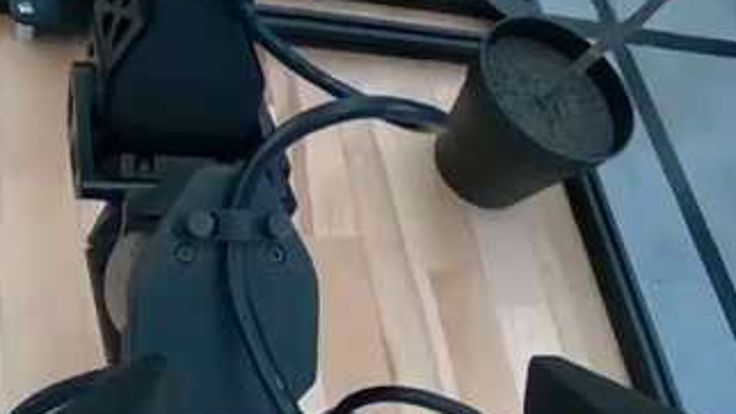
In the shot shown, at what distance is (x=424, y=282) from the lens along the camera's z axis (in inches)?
20.77

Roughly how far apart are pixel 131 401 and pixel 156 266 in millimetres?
126

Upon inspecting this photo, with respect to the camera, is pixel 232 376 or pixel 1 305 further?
pixel 1 305

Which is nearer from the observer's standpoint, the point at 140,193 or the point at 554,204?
the point at 140,193

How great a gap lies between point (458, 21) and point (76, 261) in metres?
0.41

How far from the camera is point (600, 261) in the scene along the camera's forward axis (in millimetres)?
603

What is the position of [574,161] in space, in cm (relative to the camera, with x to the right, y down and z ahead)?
(13.4, -2.9, 50.5)

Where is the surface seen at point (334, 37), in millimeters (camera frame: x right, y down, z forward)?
(-29, -134, 599)

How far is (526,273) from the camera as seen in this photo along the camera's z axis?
57.4cm

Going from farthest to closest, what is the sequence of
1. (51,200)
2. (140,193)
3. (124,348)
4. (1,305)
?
(51,200), (1,305), (140,193), (124,348)

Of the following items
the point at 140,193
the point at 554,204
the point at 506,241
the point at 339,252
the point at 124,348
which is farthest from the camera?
the point at 554,204

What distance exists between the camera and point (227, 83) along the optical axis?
27.6 cm

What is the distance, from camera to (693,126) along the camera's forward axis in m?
2.33

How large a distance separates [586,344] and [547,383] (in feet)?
1.61

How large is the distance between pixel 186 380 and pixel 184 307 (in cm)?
2.2

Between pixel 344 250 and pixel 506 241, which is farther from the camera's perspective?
pixel 506 241

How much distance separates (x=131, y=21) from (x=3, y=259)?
0.725ft

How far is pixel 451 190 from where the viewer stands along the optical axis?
58.4 cm

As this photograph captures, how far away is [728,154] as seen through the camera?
2333 millimetres

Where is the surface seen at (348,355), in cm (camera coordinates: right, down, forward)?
(-1.4, 9.7, 47.2)

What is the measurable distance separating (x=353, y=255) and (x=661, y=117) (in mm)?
2004

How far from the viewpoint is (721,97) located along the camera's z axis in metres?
2.47

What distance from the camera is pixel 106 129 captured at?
265 millimetres
